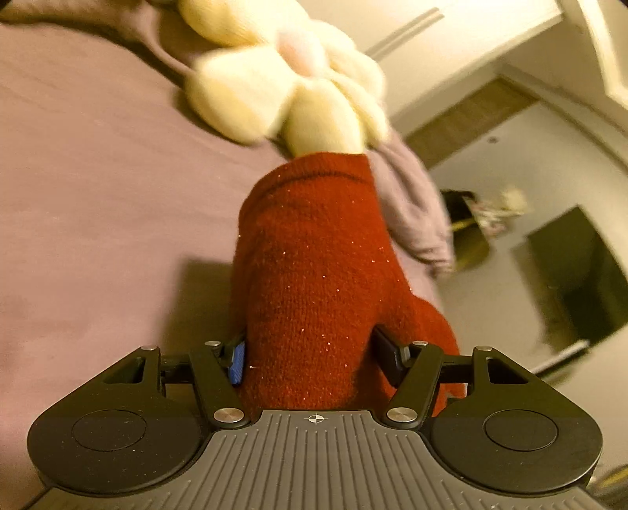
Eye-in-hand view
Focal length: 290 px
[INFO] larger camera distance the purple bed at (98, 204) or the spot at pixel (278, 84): The spot at pixel (278, 84).
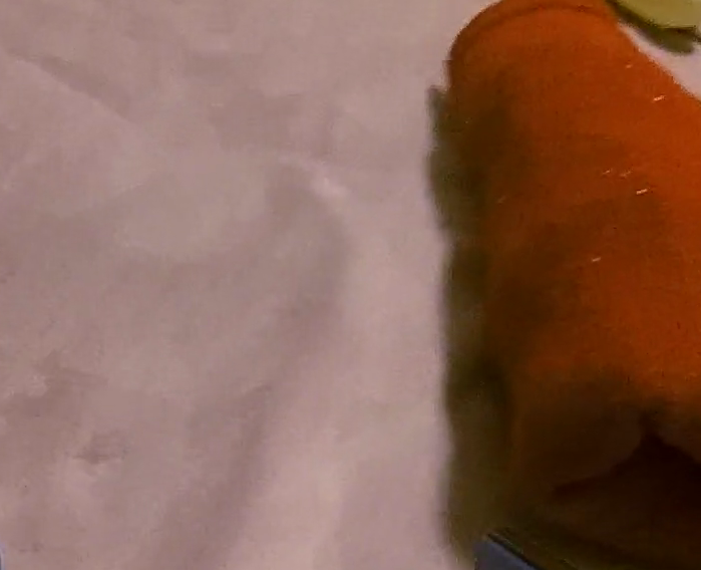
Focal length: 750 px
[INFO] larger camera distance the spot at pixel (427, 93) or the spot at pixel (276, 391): The spot at pixel (427, 93).
